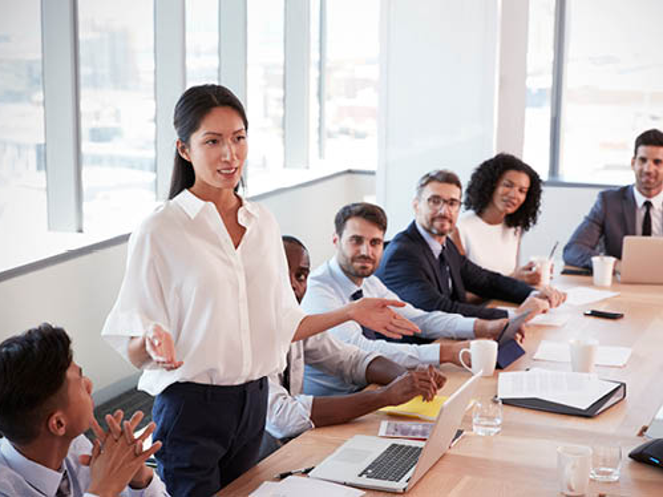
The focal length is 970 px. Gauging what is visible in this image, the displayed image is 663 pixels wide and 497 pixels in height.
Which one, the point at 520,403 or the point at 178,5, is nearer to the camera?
the point at 520,403

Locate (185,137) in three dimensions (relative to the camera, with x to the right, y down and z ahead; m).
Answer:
(-0.37, -0.28, 2.44)

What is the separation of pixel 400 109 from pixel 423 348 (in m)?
3.46

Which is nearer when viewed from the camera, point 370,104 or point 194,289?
point 194,289

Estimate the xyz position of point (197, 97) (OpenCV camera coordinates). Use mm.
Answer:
(-332, -374, 2413)

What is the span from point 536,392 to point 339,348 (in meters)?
0.68

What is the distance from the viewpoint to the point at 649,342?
3.62 m

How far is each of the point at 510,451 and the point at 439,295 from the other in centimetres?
155

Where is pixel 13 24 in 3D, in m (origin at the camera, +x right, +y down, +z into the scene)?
(-1.54, -1.09, 4.76)

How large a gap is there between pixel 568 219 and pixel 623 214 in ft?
8.86

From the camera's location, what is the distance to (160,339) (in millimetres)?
2145

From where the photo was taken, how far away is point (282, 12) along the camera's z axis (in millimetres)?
8084

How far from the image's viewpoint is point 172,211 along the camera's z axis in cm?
236

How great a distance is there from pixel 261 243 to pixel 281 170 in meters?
5.95

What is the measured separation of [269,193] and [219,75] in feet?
3.05

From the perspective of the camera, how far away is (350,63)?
8.92 m

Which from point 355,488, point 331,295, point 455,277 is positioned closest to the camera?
point 355,488

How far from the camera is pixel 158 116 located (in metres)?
6.16

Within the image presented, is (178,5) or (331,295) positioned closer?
(331,295)

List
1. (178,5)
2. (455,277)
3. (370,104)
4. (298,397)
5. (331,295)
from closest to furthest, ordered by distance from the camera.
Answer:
1. (298,397)
2. (331,295)
3. (455,277)
4. (178,5)
5. (370,104)

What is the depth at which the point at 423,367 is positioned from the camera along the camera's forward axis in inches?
112

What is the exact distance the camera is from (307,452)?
98.9 inches

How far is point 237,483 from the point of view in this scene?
7.54 feet
